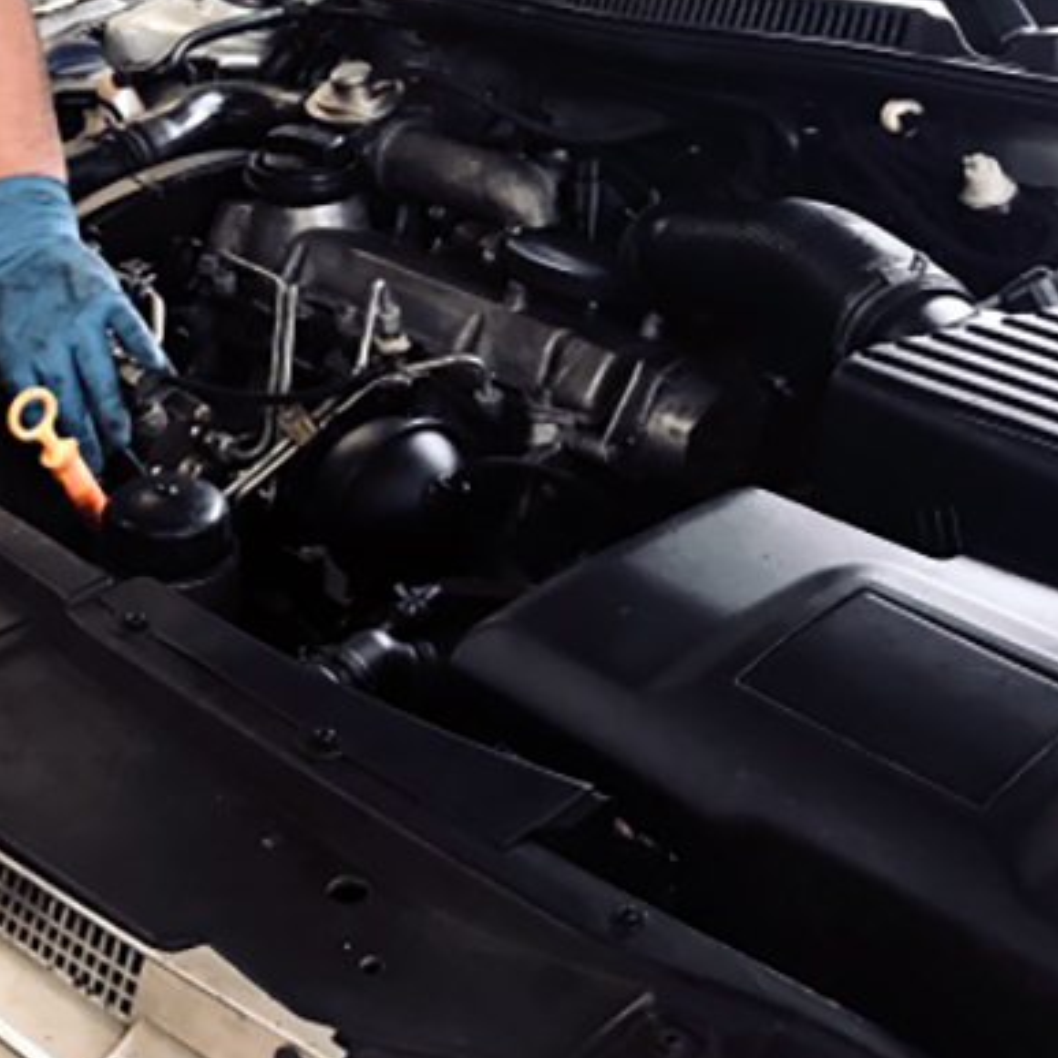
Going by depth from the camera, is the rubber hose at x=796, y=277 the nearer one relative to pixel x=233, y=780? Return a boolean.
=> False
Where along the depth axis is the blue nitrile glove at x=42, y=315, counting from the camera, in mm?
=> ~1431mm.
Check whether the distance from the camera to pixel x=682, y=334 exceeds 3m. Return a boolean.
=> False
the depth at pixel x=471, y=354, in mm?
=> ~1465mm.
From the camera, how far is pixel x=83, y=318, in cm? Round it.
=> ~143cm.
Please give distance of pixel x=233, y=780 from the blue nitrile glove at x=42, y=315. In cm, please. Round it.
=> ~43cm.
